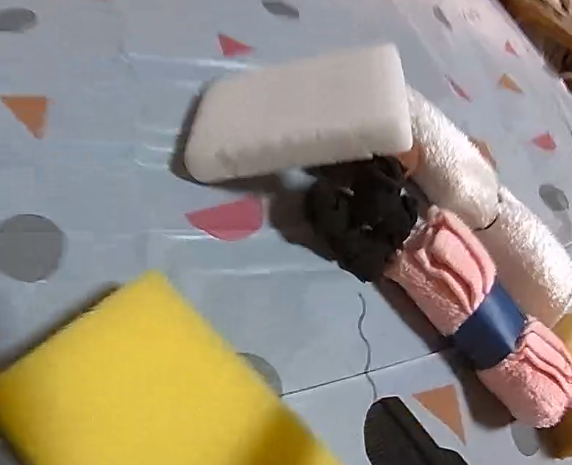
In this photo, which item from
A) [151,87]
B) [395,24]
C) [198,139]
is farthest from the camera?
[395,24]

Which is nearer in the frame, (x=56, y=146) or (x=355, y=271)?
(x=56, y=146)

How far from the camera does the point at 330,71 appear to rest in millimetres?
188

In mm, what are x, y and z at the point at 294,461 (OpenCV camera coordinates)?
(5, 67, 123)

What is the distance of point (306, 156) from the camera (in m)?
0.179

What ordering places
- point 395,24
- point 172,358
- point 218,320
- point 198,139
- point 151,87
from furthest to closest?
1. point 395,24
2. point 151,87
3. point 198,139
4. point 218,320
5. point 172,358

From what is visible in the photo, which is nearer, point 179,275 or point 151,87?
point 179,275

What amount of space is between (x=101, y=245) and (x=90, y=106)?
80 mm

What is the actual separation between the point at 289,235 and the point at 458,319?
0.087 meters

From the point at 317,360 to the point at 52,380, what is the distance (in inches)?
4.14

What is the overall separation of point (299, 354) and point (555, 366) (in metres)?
0.124

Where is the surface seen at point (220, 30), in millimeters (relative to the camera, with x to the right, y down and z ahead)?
(-37, -135, 279)

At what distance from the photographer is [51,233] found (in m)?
0.157

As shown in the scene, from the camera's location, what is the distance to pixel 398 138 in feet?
0.549

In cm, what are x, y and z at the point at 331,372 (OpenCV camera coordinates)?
(2.0, 5.6, 17.7)

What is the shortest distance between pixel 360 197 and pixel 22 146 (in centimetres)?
14.9

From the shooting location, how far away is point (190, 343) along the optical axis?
130 millimetres

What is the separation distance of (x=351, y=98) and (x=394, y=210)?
0.167ft

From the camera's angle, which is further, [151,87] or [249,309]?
[151,87]

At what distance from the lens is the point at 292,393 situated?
0.165m

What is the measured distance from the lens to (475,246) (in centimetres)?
19.8

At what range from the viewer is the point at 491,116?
35.4 cm

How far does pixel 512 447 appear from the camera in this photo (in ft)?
0.643
